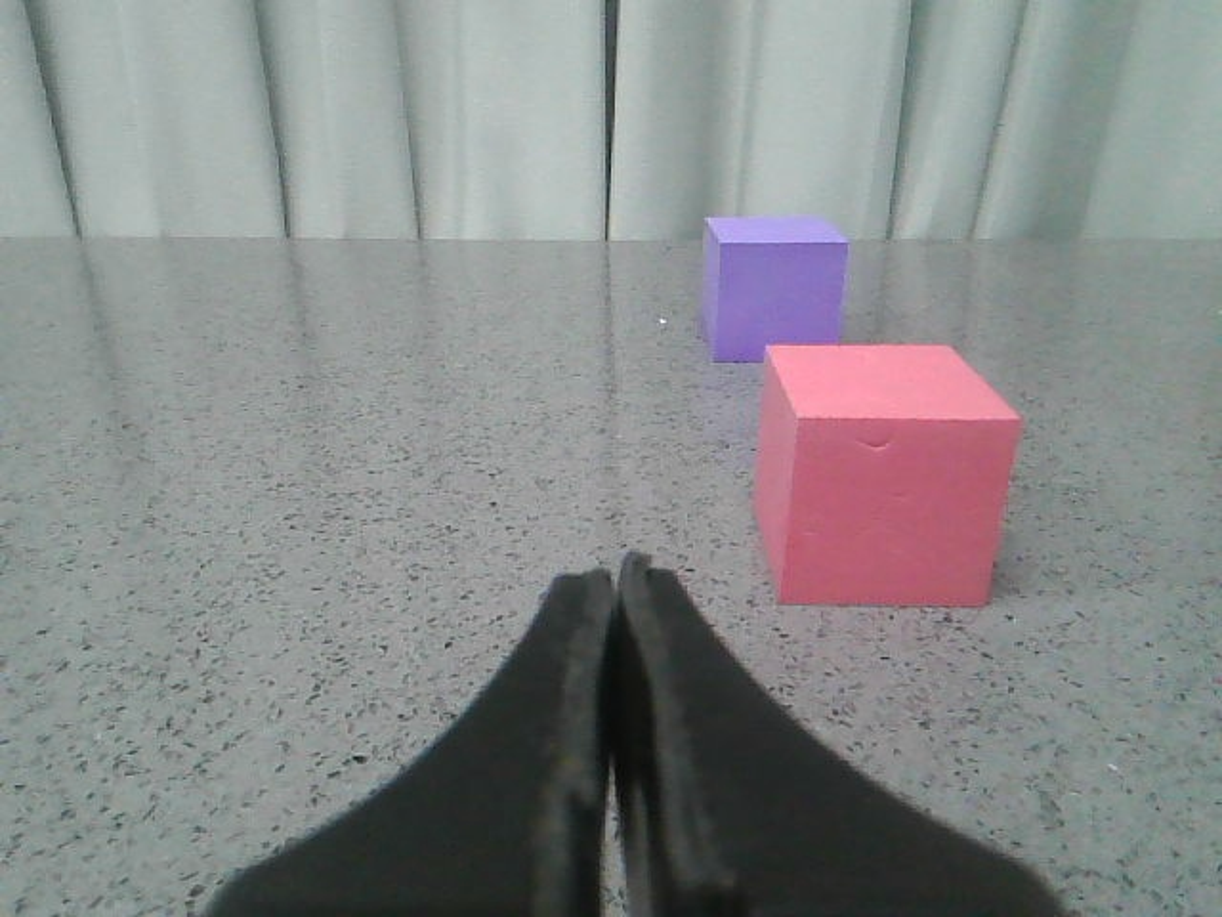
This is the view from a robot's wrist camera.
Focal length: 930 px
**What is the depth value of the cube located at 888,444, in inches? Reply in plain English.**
Measured from the camera, the cube located at 888,444 is 9.9 in away.

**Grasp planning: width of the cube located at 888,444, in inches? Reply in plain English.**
The true width of the cube located at 888,444 is 3.0 in.

